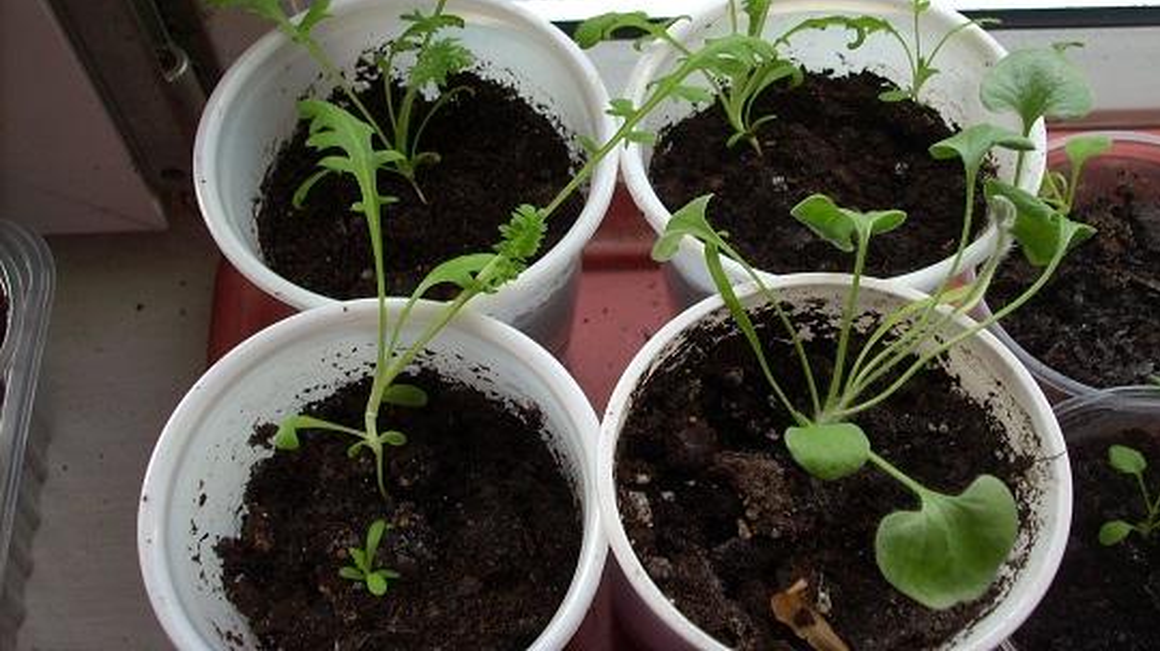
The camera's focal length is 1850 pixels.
Euclidean the white plastic cup at column 353, row 33–the plastic cup lip at column 353, row 7 ... 0.010 m
the white plastic cup at column 353, row 33 range from camera ... 0.433 m
the plastic cup lip at column 353, row 7 z-depth ... 0.425 m
the surface at column 462, row 200–the metal window latch at column 117, row 31 distance ... 0.087 m
viewer distance to the metal window latch ... 0.419 m
the surface at column 1107, row 269 depth estimate ... 0.458 m
